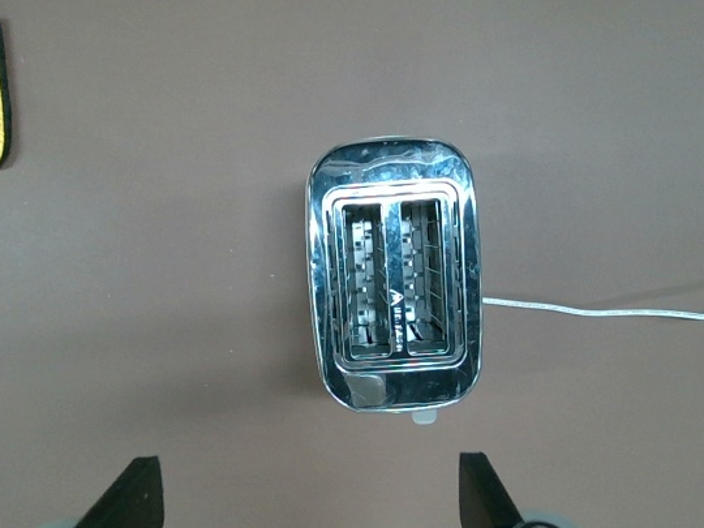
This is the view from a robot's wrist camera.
Question: what is distance of the surface at (72, 333) to the camera
I need it in inches. Tell me briefly.
Answer: 24.8 in from the camera.

Question: How far from the camera would you say the surface at (572, 215) is? I need it in inches. Tell me briefly.
Answer: It's about 24.6 in away.

Question: What is the distance between the camera and the surface at (60, 386)? I need it in inches. Tell me briefly.
Answer: The depth is 25.0 in.

Question: Need the farther of the surface at (333, 313) and the surface at (304, 183) from the camera. Tell me briefly.
Answer: The surface at (304, 183) is the farther one.

Question: Of the surface at (394, 206) and the surface at (3, 193), which has the smaller depth? Tell me briefly.
Answer: It looks like the surface at (394, 206) is nearer.

Question: How far does the surface at (72, 333) sit from the surface at (333, 313)? I need it in inches. Tell me briefly.
Answer: 15.1 in

